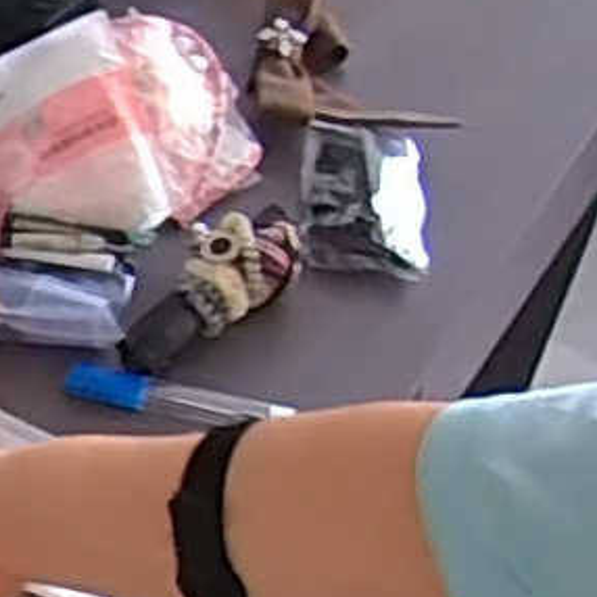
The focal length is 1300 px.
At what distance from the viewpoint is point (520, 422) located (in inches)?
17.00

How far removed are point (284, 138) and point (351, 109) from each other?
0.060 meters

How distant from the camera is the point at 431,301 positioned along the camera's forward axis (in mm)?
998

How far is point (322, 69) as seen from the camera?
37.73 inches

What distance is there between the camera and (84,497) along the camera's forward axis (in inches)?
20.73

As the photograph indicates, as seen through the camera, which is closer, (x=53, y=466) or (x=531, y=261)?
(x=53, y=466)

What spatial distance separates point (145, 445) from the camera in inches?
20.90

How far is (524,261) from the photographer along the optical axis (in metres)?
1.023

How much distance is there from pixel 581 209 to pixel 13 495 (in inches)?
25.42

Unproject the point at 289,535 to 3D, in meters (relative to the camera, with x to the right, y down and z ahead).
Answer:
(-0.004, 0.086, 0.475)

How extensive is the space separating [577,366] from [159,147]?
127.3 centimetres

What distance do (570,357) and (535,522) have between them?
5.284ft

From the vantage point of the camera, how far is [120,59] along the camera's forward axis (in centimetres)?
83.9

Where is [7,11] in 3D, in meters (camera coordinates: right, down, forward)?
(-0.208, -0.205, 0.920)

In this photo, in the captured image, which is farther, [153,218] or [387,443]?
[153,218]

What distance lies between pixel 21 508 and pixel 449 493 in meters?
0.197

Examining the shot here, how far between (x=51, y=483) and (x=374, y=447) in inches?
5.76

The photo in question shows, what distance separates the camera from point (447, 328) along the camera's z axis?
100.2 cm

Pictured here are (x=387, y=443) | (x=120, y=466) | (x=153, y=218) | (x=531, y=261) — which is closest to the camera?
(x=387, y=443)

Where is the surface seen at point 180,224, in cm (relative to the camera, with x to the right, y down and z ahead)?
(-7.6, -4.8, 83.4)

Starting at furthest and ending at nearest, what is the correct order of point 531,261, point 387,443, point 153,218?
point 531,261 → point 153,218 → point 387,443

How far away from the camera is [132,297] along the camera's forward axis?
0.807 meters
